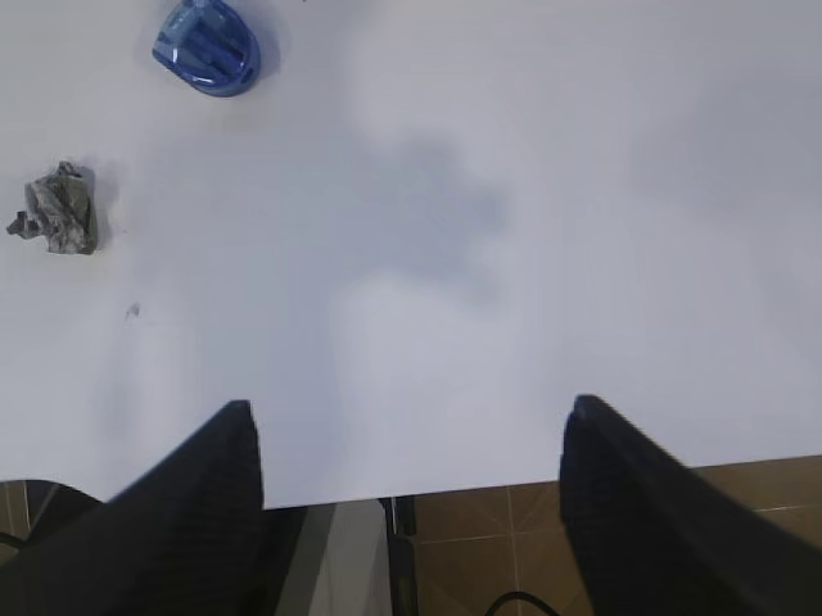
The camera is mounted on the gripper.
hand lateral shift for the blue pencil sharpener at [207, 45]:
3.1 inches to the left
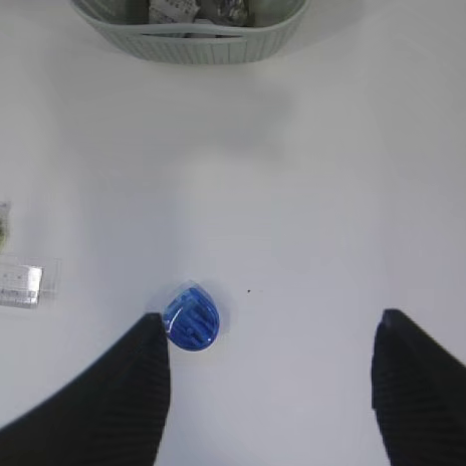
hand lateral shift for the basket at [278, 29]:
0.4 inches to the right
